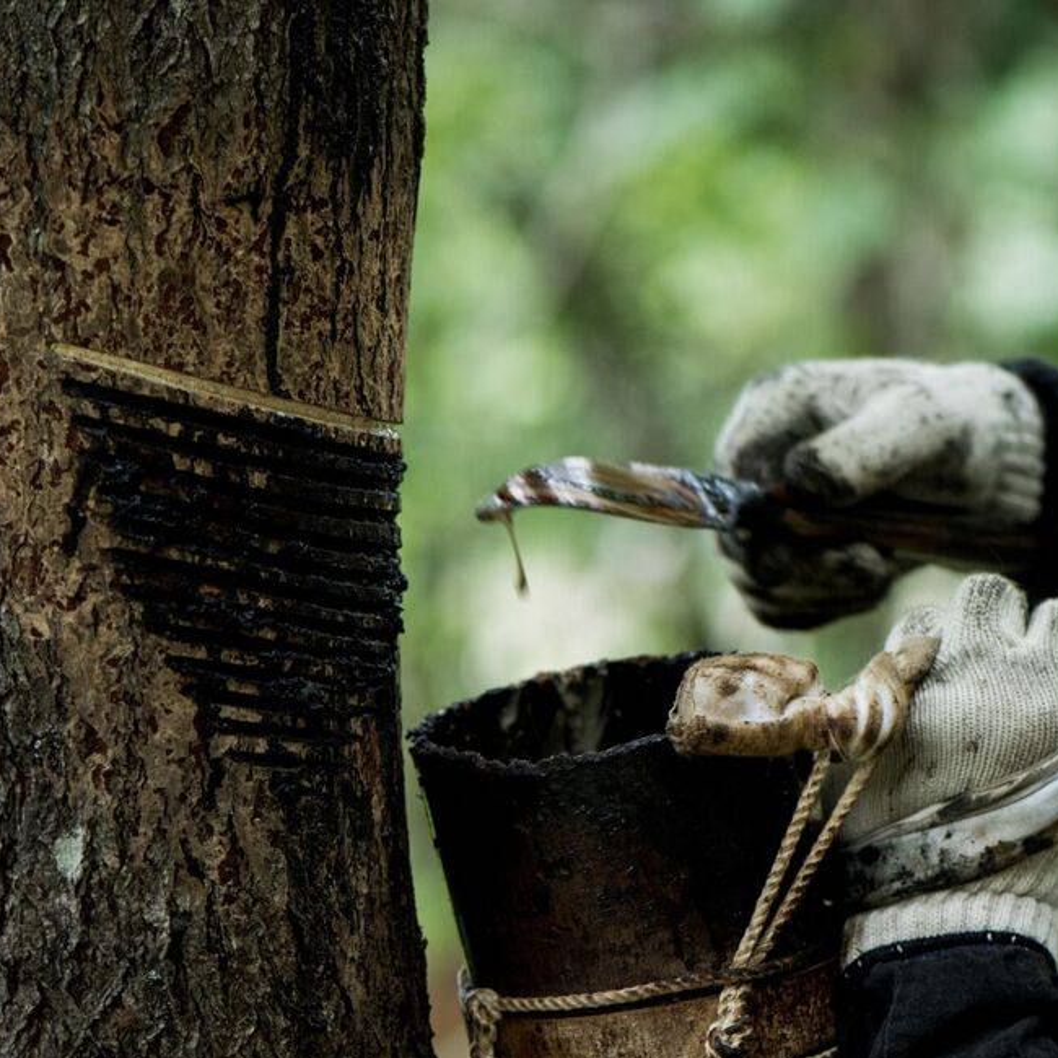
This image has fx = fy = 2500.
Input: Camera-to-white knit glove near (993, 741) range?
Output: It's 94.4 centimetres away.
